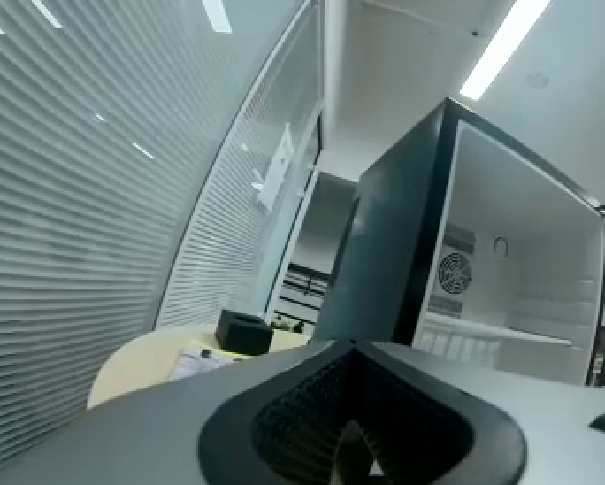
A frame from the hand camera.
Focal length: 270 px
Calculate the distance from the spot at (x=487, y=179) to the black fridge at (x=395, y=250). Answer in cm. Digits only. 21.2
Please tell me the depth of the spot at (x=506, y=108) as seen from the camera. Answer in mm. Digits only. 2356
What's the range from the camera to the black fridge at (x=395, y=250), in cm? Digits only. 30.2
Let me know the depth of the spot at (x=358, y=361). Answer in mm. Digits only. 103
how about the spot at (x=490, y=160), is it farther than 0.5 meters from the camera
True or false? false
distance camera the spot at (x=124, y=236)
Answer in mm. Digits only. 641
